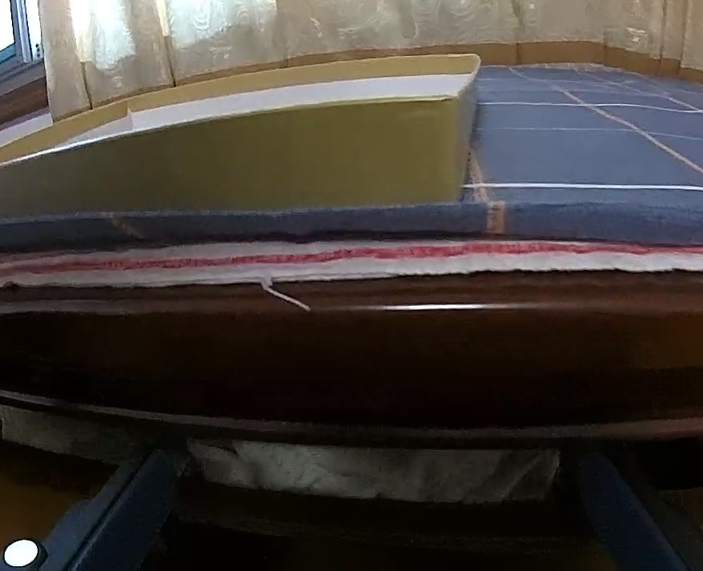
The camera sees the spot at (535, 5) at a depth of 51.2 centimeters.
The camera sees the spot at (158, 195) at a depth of 12.7 centimeters.
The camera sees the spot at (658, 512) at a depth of 7.2 centimeters.
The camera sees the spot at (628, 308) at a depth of 8.8 centimeters.
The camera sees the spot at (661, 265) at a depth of 9.0 centimeters.
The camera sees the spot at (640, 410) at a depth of 10.6 centimeters.
